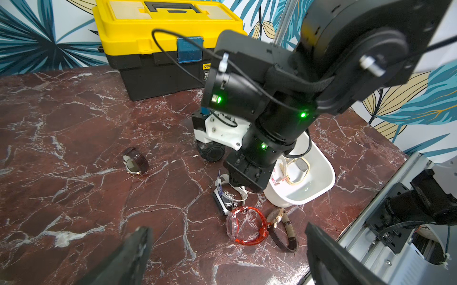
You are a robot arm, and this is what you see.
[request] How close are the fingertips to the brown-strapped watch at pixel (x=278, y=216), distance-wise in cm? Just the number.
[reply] 24.0
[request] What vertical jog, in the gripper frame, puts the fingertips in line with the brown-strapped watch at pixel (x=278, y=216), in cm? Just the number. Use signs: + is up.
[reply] -16.5
